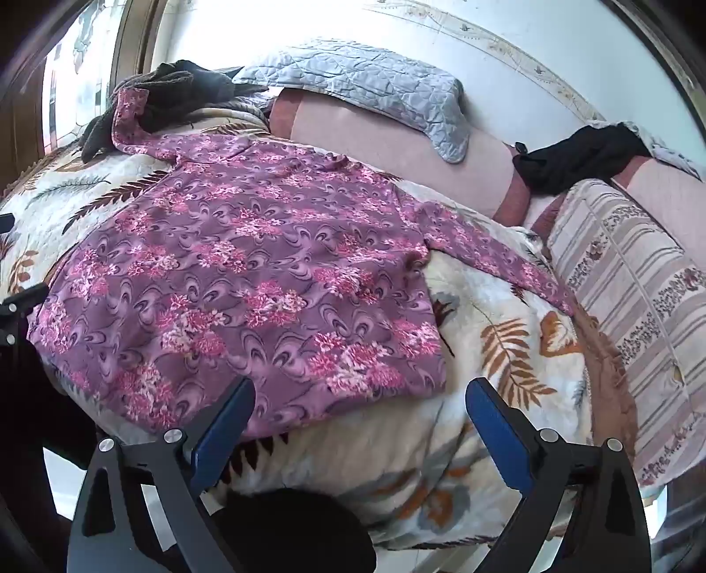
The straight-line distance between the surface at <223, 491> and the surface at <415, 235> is 0.42 m.
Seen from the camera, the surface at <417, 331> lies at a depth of 0.28 m.
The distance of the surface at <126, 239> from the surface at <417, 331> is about 0.36 m.
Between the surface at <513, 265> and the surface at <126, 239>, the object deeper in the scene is the surface at <513, 265>.
